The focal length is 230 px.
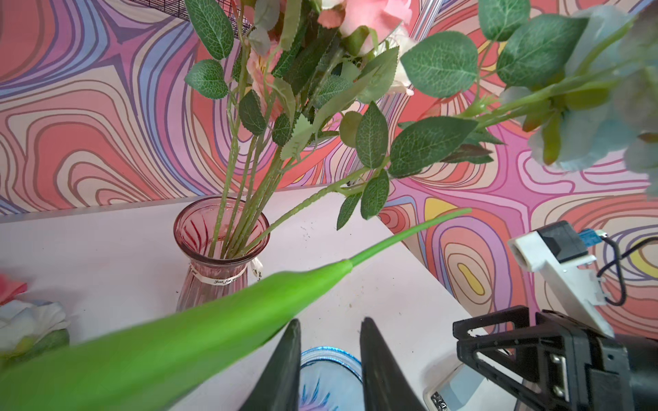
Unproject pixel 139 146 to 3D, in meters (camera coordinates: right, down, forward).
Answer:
(-0.392, -0.105, 0.470)

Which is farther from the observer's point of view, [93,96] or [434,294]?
[434,294]

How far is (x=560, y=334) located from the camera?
173 mm

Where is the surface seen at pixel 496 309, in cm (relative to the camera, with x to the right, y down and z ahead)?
(44.6, 27.3, 62.3)

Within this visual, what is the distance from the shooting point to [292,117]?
16.7 cm

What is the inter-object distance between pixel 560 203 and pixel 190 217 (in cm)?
70.9

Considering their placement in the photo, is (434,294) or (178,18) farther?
(434,294)

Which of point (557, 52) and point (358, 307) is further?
point (358, 307)

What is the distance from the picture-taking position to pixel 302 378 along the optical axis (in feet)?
0.627

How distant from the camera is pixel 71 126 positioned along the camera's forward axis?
394 millimetres

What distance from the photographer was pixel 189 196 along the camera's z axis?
0.589 meters

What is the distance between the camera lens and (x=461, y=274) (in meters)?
0.683

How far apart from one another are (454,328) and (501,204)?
0.458 meters

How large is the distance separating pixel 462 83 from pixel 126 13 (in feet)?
1.658

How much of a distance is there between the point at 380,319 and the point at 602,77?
49.4 centimetres

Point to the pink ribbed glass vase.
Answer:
(206, 289)

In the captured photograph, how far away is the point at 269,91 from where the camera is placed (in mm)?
186

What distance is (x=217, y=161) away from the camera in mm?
586
